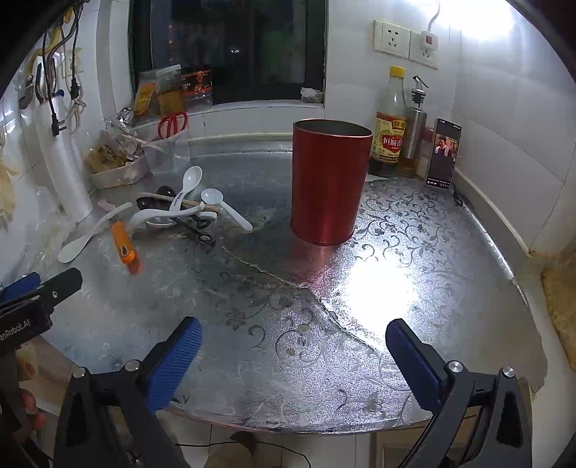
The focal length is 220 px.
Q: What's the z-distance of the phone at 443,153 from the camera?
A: 36.4 cm
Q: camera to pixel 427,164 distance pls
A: 39.2 cm
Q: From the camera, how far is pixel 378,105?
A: 40.6 cm
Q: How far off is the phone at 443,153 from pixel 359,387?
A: 47.4 cm
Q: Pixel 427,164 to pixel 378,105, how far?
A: 17.9 cm
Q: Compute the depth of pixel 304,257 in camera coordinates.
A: 26.6 cm
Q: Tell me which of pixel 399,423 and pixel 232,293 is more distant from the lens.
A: pixel 232,293
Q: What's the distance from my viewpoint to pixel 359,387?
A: 15.9 cm
